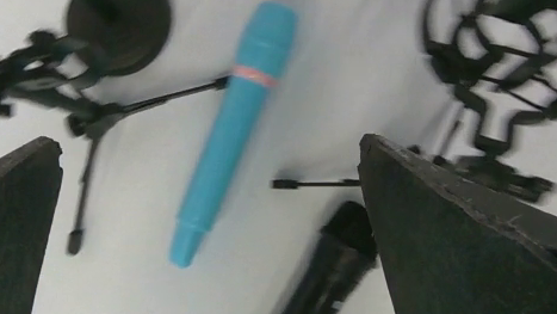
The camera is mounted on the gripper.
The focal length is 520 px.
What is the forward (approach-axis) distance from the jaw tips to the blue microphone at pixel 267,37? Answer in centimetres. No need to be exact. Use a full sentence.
In the gripper's forward direction, the gap from the tips to the blue microphone at pixel 267,37 measures 22 cm.
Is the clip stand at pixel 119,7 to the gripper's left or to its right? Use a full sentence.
From the hand's current position, the clip stand at pixel 119,7 is to the left.
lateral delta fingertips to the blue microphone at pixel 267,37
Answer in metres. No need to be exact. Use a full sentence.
For the fingers to line up with the blue microphone at pixel 267,37, the hand should shift 0.05 m to the right.
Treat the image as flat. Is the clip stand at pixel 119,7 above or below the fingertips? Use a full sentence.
The clip stand at pixel 119,7 appears above the fingertips in the image.
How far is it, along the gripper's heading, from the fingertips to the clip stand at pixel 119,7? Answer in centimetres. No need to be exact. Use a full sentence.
Looking down the gripper's axis, the fingertips are behind the clip stand at pixel 119,7 by 29 cm.
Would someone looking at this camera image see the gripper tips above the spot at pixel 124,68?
No.
